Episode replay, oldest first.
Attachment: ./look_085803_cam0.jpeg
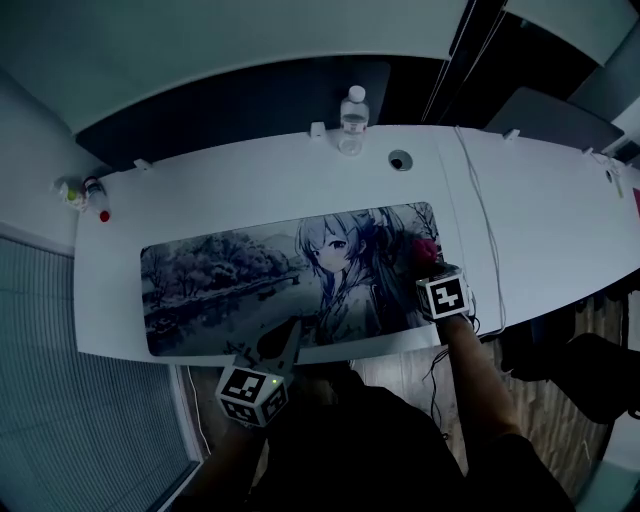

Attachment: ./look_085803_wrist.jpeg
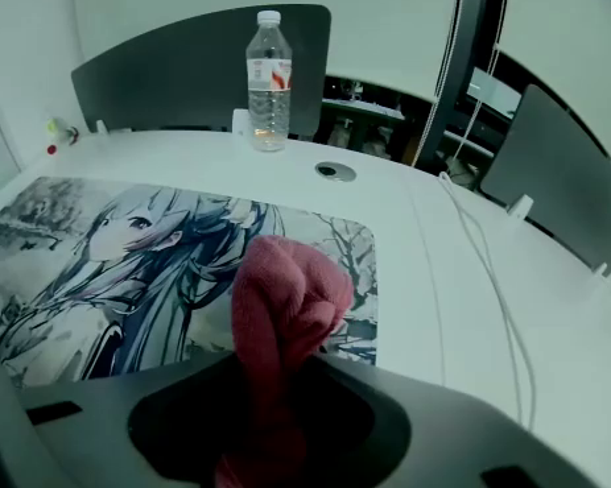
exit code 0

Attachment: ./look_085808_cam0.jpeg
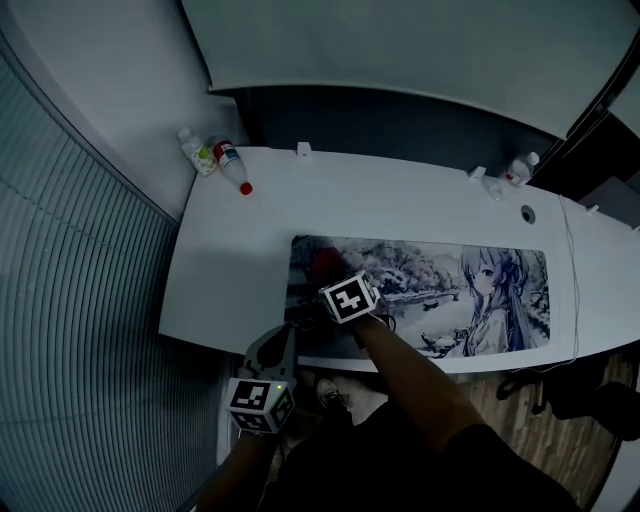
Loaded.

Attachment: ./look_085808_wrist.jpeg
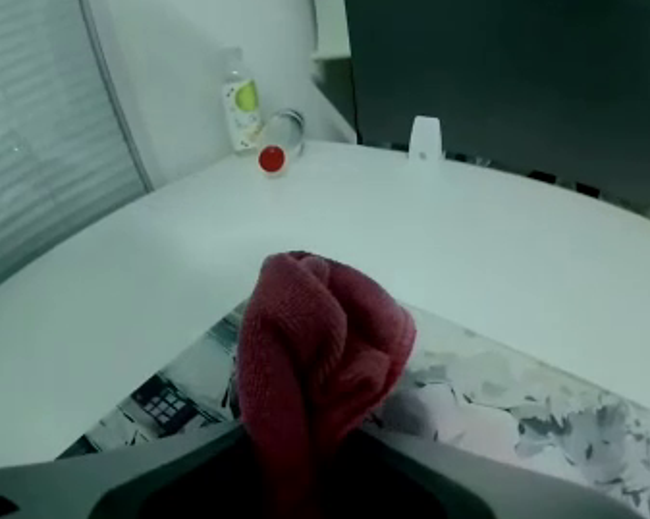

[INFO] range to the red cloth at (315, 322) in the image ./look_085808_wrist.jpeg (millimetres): 87
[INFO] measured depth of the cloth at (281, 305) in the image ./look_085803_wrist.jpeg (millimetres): 86
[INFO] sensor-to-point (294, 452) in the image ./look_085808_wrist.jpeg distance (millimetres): 78
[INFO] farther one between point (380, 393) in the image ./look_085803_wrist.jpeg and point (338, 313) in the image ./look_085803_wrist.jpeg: point (338, 313) in the image ./look_085803_wrist.jpeg
